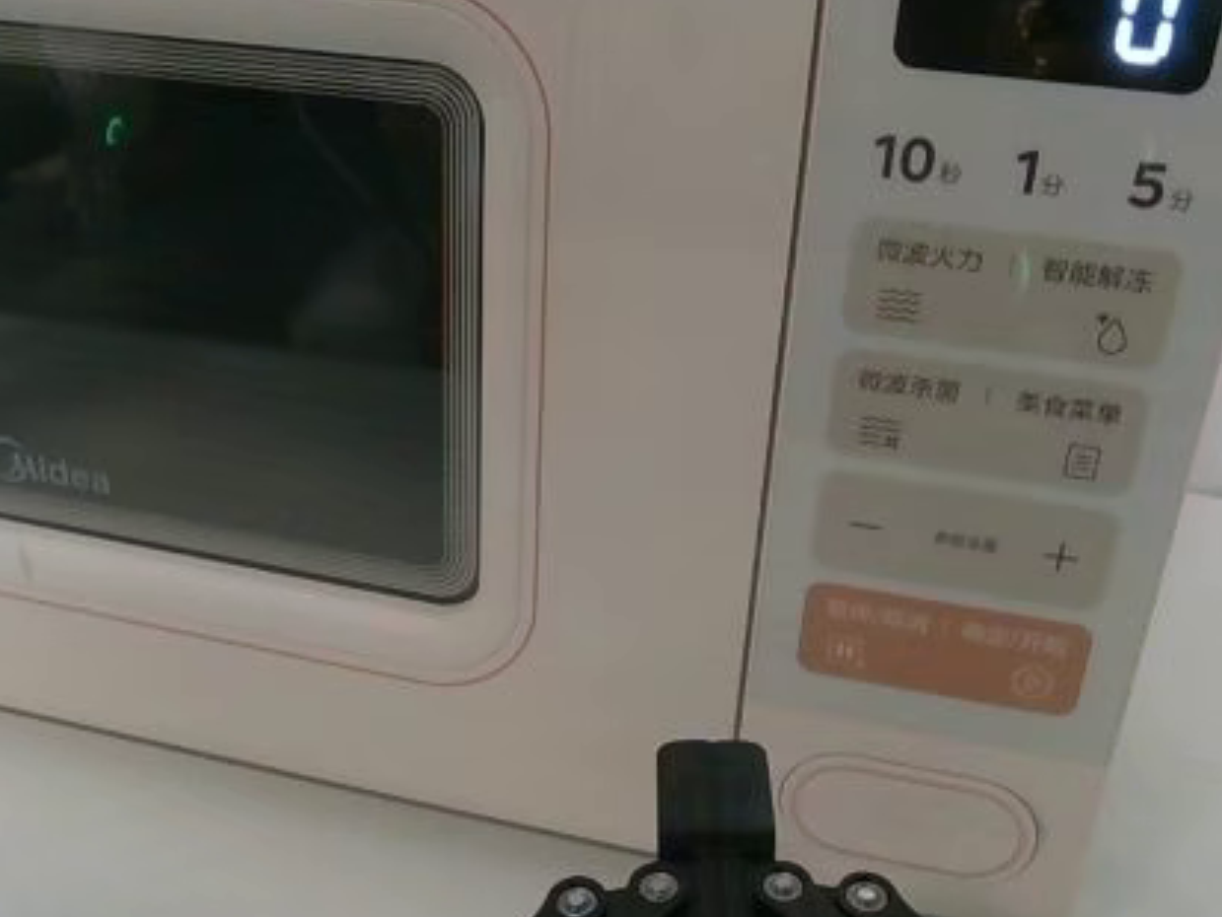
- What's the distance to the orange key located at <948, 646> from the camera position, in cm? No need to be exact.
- The camera is 24 cm from the orange key located at <948, 646>.
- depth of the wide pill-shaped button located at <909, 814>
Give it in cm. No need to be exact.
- Its depth is about 26 cm.
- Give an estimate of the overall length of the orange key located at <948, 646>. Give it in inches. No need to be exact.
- Approximately 2 in.
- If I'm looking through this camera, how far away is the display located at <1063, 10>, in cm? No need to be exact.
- The depth is 20 cm.
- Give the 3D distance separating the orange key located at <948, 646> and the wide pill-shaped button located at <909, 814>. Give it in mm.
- Just about 47 mm.
